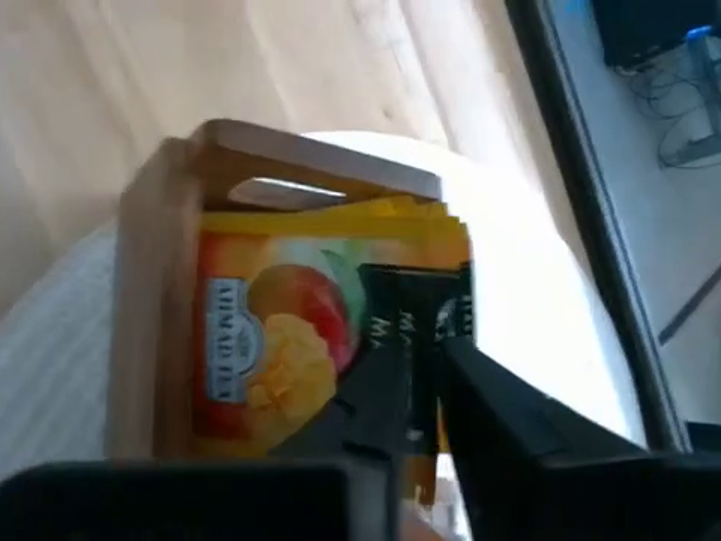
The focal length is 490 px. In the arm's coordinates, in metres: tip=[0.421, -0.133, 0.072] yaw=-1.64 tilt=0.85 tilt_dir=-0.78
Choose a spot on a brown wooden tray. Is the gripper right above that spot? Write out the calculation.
Brown wooden tray: pixel (158, 226)
Going straight down, the gripper lands at: (277, 370)
Offset right in the picture ≈ -0.052 m
Offset up in the picture ≈ 0.029 m
Picture right, in the arm's axes = (cos(yaw), sin(yaw)) = (cos(-1.64), sin(-1.64)) = (-0.069, -0.998)
Picture up, in the arm's axes = (-sin(yaw), cos(yaw)) = (0.998, -0.069)
Move = offset right × picture right + offset up × picture up = -0.052 × (-0.069, -0.998) + 0.029 × (0.998, -0.069) = (0.033, 0.050) m
New position = tip + move = (0.421, -0.133) + (0.033, 0.050) = (0.454, -0.083) m
Distance to move = √(0.033² + 0.050²) = 0.060 m
Lined up (within 0.02 m)? 0.060 ≥ 0.02, so no
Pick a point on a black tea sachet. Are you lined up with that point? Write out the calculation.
Black tea sachet: pixel (419, 298)
Going straight down, the gripper lands at: (277, 370)
Offset right in the picture ≈ 0.002 m
Offset up in the picture ≈ 0.014 m
Picture right, in the arm's axes = (cos(yaw), sin(yaw)) = (cos(-1.64), sin(-1.64)) = (-0.069, -0.998)
Picture up, in the arm's axes = (-sin(yaw), cos(yaw)) = (0.998, -0.069)
Move = offset right × picture right + offset up × picture up = 0.002 × (-0.069, -0.998) + 0.014 × (0.998, -0.069) = (0.014, -0.003) m
New position = tip + move = (0.421, -0.133) + (0.014, -0.003) = (0.435, -0.136) m
Distance to move = √(0.014² + (-0.003)²) = 0.014 m
Lined up (within 0.02 m)? 0.014 < 0.02, so yes
